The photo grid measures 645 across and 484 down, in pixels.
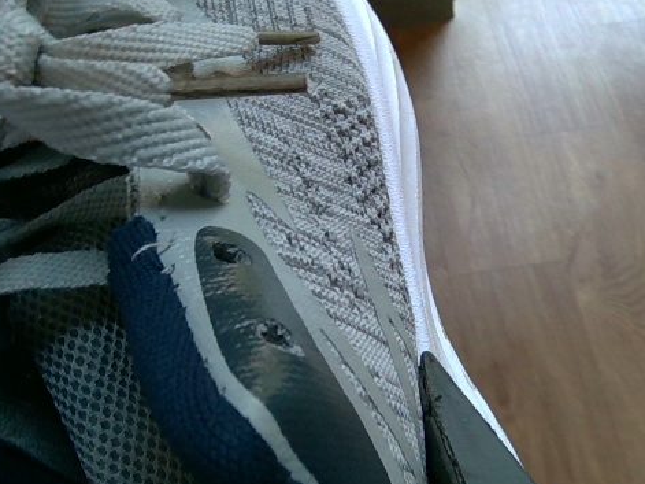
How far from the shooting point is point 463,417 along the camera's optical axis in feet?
0.254

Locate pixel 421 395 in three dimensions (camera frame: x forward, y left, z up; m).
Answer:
(0.081, -0.015, -0.023)

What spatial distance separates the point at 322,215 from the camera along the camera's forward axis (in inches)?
3.67

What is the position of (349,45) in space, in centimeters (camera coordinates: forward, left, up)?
(12.0, -0.6, 4.3)

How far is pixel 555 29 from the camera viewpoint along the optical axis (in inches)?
24.48

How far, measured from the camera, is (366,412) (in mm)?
72

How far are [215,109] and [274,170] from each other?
0.047 ft

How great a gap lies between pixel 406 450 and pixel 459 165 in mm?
525

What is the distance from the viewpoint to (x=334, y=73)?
11.4cm

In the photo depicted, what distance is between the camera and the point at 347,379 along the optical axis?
2.95 inches

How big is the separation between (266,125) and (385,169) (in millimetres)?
27

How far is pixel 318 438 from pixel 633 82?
644 mm

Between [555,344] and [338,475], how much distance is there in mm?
469

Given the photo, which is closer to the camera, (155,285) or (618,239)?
(155,285)

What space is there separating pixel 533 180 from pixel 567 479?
0.941ft

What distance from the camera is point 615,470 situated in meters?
0.445

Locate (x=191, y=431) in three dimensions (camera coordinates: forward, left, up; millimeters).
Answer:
(71, 17, -24)

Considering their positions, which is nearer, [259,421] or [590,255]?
[259,421]

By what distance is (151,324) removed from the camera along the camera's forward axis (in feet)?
0.221

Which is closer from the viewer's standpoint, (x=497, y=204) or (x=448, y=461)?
(x=448, y=461)

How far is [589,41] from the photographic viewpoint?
1.998 ft
